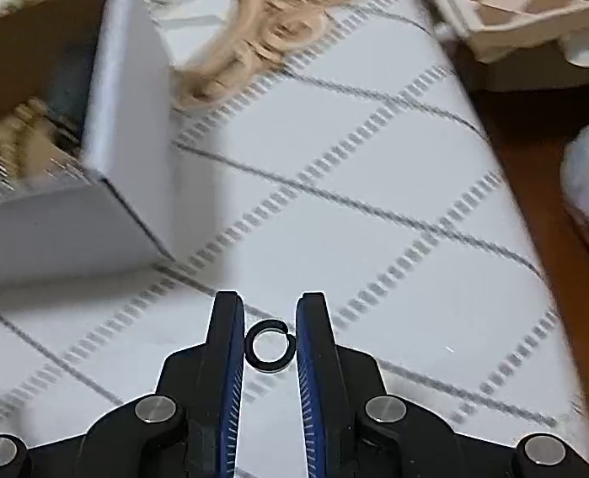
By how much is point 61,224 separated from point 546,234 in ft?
2.08

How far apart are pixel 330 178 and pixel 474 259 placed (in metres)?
0.07

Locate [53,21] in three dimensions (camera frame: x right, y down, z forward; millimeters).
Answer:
(-120, -106, 221)

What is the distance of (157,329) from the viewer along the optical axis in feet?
0.66

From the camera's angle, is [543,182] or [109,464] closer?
[109,464]

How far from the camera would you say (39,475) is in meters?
0.07

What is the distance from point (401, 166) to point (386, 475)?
163 millimetres

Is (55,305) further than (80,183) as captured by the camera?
Yes

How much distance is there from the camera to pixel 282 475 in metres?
0.17

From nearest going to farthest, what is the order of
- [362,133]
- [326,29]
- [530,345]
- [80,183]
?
1. [80,183]
2. [530,345]
3. [362,133]
4. [326,29]

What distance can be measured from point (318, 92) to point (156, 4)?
0.14 meters

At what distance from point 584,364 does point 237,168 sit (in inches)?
21.49

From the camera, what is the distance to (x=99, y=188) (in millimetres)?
156

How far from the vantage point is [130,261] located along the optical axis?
0.20m

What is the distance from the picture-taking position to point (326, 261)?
0.665ft

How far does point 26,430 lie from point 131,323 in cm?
6.7

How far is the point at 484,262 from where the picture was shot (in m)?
0.19

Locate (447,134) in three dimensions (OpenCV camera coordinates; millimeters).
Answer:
(68, -45, 219)

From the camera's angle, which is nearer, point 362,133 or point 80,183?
point 80,183

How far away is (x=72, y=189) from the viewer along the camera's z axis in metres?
0.15

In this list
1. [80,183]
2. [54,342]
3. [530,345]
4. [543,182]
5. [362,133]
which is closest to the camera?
[80,183]

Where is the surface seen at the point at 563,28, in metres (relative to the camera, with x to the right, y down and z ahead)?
(0.328, -0.242, 0.526)

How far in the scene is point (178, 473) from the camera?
6.9 centimetres
